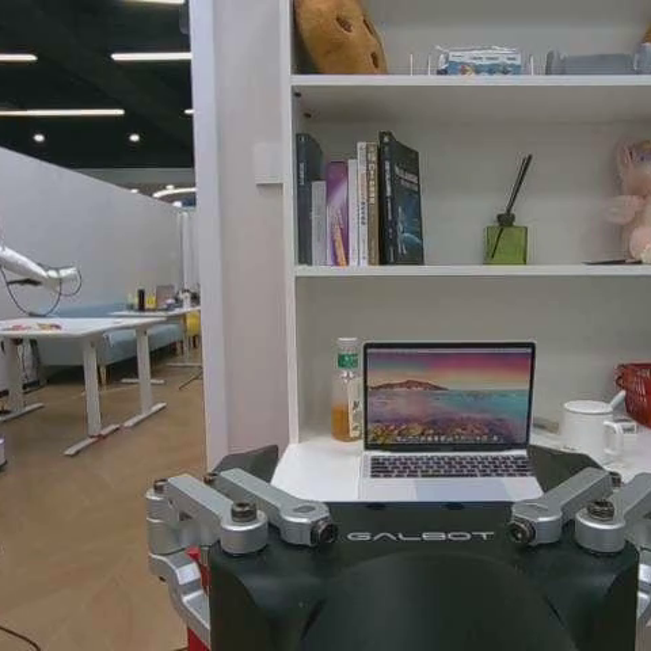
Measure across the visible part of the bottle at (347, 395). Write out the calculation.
True span ≈ 20.3 cm
Edges: (347, 338), (347, 441)
Span in pixels = 441 - 338 = 103 px
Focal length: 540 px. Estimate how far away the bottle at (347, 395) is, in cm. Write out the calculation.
Depth = focal length * true span / span in pixels = 540 * 20.3 / 103 = 106.4 cm
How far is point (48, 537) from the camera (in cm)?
222.7
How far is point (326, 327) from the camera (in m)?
1.258
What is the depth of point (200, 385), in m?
4.745
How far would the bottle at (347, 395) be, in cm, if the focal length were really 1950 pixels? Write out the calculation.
Depth = focal length * true span / span in pixels = 1950 * 20.3 / 103 = 384.3 cm
